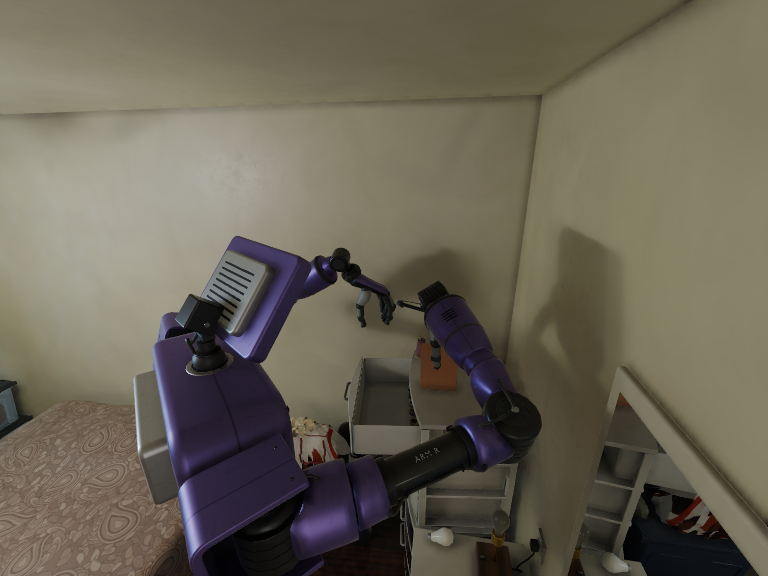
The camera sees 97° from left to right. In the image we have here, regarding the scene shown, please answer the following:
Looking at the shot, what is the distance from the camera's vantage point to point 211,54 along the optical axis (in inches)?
33.61

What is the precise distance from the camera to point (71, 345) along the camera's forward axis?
2.42m

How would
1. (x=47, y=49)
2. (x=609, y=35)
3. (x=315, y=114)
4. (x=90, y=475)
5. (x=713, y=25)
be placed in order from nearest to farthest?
(x=713, y=25) < (x=609, y=35) < (x=47, y=49) < (x=315, y=114) < (x=90, y=475)

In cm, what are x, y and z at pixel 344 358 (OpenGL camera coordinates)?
(-24.2, -43.2, -209.4)

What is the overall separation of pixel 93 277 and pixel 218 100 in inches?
59.42

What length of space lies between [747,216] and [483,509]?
1521 millimetres

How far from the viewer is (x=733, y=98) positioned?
19.26 inches

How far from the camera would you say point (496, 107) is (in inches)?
59.07

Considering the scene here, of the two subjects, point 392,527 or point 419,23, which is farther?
point 392,527

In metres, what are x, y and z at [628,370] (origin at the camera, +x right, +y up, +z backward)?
(0.504, -0.170, -0.704)

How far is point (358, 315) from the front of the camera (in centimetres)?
155.0

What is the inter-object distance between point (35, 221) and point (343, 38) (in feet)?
8.07

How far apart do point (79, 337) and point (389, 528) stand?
2470 mm

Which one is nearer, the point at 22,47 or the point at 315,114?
the point at 22,47

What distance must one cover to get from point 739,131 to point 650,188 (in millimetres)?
200

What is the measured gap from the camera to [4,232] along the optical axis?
2167 millimetres

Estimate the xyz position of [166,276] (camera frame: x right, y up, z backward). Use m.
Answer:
(-1.329, 0.070, -2.090)

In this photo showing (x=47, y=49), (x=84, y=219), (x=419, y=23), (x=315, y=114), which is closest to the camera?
(x=419, y=23)

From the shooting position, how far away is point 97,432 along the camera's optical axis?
6.806 ft

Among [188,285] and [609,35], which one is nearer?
[609,35]

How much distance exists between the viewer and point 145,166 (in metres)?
1.86

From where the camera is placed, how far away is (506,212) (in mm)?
1647

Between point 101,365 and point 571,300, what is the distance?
3.00 m
